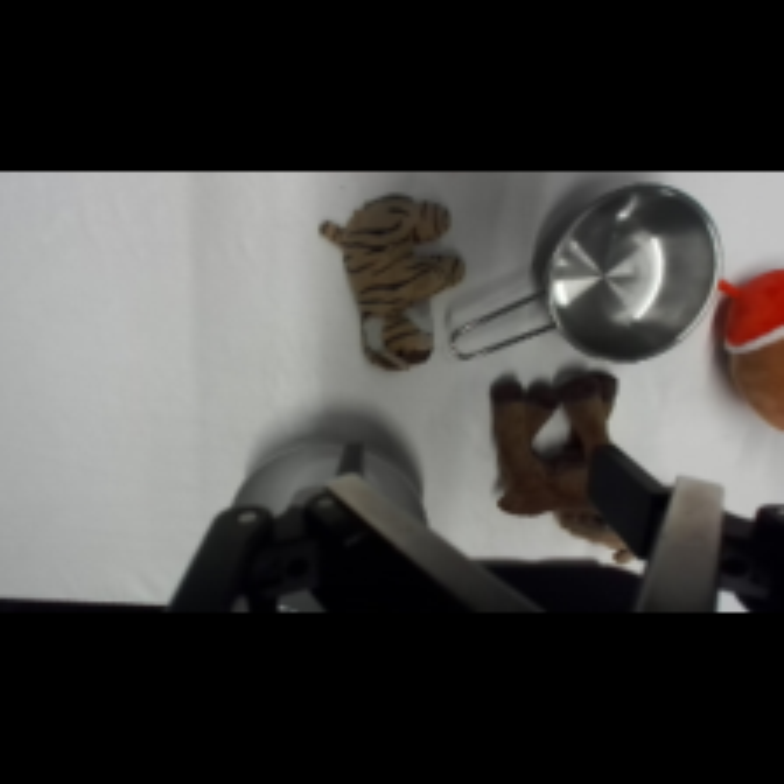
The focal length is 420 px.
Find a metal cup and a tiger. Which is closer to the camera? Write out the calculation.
Metal cup: pixel (628, 271), depth ≈ 37.6 cm
Tiger: pixel (393, 271), depth ≈ 32.5 cm
Compare the depths: 32.5 < 37.6
Answer: tiger
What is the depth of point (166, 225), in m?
0.36
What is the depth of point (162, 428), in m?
0.41
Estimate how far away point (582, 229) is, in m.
0.35
